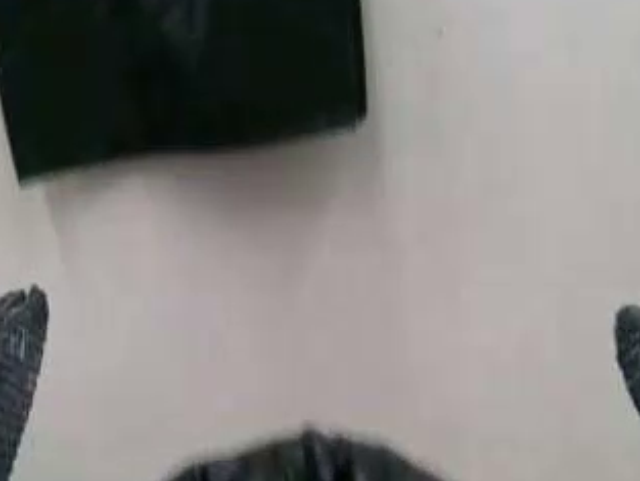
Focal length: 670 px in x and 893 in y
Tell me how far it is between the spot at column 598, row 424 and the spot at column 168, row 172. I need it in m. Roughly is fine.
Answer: 0.41m
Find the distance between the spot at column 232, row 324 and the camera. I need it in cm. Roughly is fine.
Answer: 61cm
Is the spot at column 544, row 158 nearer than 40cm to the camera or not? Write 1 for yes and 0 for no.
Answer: 0
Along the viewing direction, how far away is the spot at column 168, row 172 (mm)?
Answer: 576mm
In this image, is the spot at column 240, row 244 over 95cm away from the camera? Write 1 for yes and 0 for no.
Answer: 0
